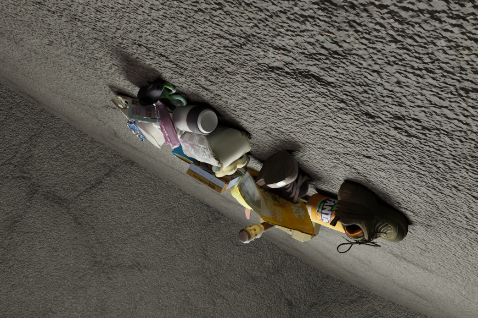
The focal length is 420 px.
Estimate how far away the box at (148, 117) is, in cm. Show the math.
Edges: (128, 105), (180, 143)
Real size across the view ~ 16.1 cm
Size in the image = sqrt((180 - 128)**2 + (143 - 105)**2) = 64 px
Depth = focal length * real size / size in the image = 420 * 16.1 / 64 = 105.7 cm
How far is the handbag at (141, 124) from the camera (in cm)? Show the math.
Edges: (128, 97), (159, 148)
Real size across the view ~ 18.8 cm
Size in the image = sqrt((159 - 128)**2 + (148 - 97)**2) = 60 px
Depth = focal length * real size / size in the image = 420 * 18.8 / 60 = 131.6 cm
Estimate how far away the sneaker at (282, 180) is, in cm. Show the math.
Edges: (262, 163), (308, 187)
Real size across the view ~ 12.5 cm
Size in the image = sqrt((308 - 262)**2 + (187 - 163)**2) = 52 px
Depth = focal length * real size / size in the image = 420 * 12.5 / 52 = 101.0 cm
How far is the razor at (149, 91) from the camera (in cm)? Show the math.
Edges: (137, 98), (164, 87)
Real size across the view ~ 6.7 cm
Size in the image = sqrt((164 - 137)**2 + (98 - 87)**2) = 29 px
Depth = focal length * real size / size in the image = 420 * 6.7 / 29 = 97.0 cm
